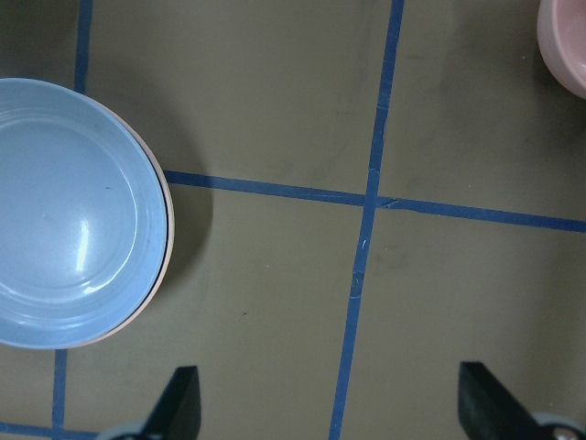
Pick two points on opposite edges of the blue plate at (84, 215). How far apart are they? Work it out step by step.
Physical size ≈ 18.8 cm
Edges: (83, 96), (83, 343)
Size in pixels = 343 − 96 = 247 px
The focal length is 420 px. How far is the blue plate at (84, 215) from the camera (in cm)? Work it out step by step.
Depth = focal length × physical size ÷ size in pixels = 420 × 18.8 ÷ 247 = 32.0 cm
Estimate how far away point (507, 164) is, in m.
0.36
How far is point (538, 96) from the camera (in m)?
0.35
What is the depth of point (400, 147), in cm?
35.2
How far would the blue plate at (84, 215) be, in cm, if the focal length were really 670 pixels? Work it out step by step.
Depth = focal length × physical size ÷ size in pixels = 670 × 18.8 ÷ 247 = 51.0 cm
